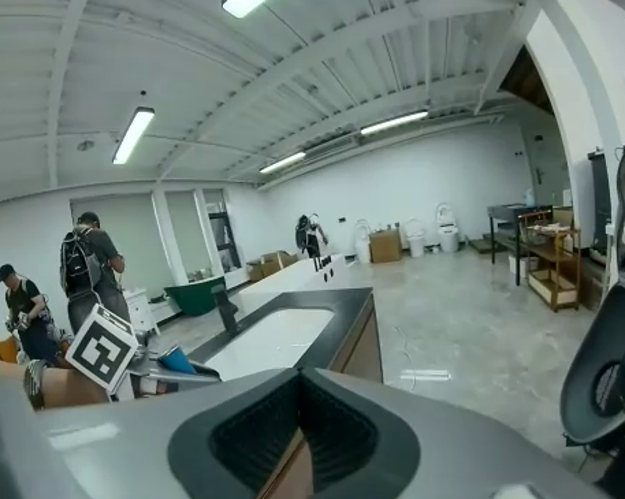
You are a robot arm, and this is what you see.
Tell me how far it is between the surface at (194, 129) and the surface at (353, 114).

2.6 meters

What is the distance between the camera and the surface at (342, 321)?

0.6 meters

Compute the norm of the vector from the surface at (360, 215) to the surface at (348, 282).

2.6 meters

Estimate the distance between the camera and the surface at (311, 170).

5.1 meters

So how far away from us is the surface at (348, 282) in this picture?

2.9 meters

